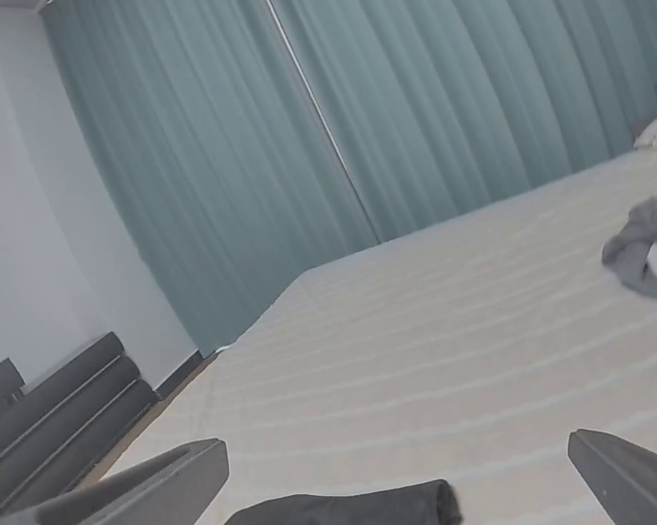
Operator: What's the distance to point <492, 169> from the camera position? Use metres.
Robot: 1.561 metres
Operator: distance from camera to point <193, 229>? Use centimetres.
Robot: 228.1 centimetres
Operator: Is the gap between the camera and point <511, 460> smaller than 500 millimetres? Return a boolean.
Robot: true
